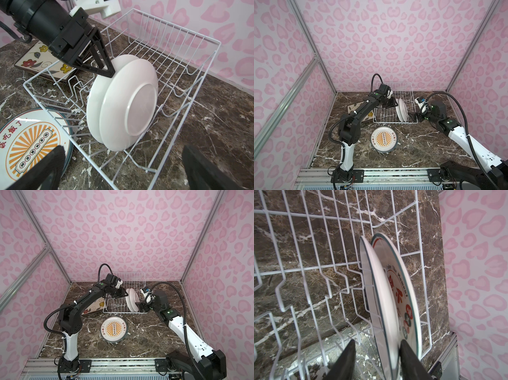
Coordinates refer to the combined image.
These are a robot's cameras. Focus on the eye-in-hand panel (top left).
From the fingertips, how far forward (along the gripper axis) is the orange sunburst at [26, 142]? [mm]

148

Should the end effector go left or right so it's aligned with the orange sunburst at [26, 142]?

left

